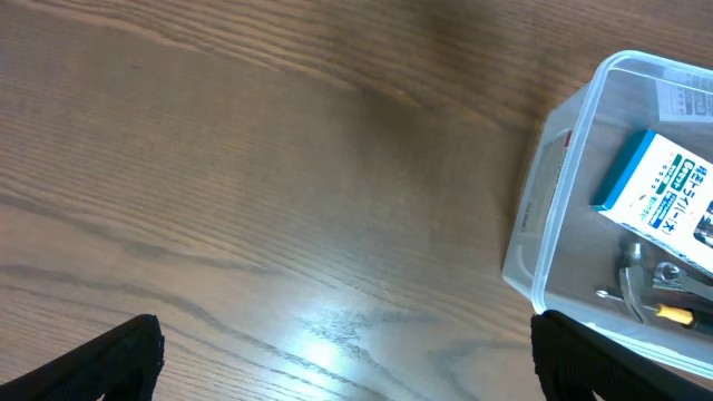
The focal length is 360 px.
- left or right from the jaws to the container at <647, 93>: right
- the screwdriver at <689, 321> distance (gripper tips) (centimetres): 36.2
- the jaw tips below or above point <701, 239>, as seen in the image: below
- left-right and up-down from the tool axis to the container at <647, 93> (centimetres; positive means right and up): (21.7, 2.7)
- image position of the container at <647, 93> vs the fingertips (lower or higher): higher
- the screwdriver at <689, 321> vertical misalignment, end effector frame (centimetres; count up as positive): -15.6
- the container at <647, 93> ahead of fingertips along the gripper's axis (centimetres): 20.8
